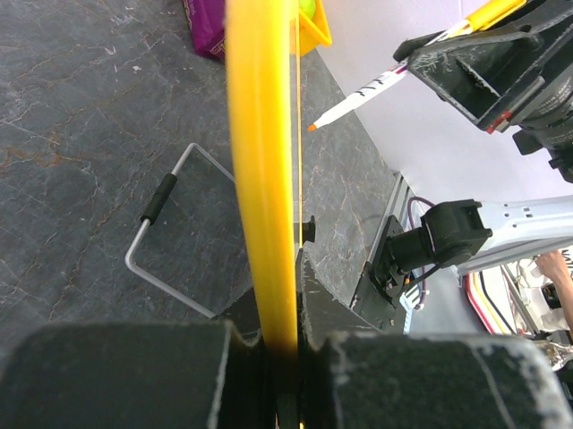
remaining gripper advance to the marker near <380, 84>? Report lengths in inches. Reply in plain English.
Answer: The forward offset of the marker near <380, 84> from the gripper's fingertips along the gripper's pointing direction is 5.7 inches.
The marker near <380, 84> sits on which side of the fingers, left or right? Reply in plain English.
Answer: To line up with the marker near <380, 84>, the gripper must shift right.
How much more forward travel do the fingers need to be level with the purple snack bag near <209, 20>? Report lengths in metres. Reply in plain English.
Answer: The remaining forward travel before the fingers are even with the purple snack bag near <209, 20> is 0.336 metres.
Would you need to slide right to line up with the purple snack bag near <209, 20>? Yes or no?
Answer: No
